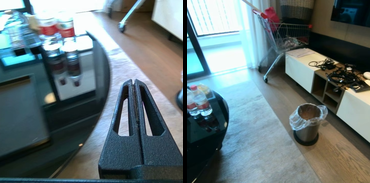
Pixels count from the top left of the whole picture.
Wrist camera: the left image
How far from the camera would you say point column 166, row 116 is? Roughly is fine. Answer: Roughly 0.94 meters from the viewpoint.
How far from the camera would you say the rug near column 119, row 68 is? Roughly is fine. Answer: Roughly 1.29 meters from the viewpoint.
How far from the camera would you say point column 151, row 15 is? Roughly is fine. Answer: Roughly 1.96 meters from the viewpoint.
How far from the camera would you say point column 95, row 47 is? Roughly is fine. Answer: Roughly 0.67 meters from the viewpoint.
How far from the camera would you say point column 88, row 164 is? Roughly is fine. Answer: Roughly 0.80 meters from the viewpoint.
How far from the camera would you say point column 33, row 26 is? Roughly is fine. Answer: Roughly 0.81 meters from the viewpoint.
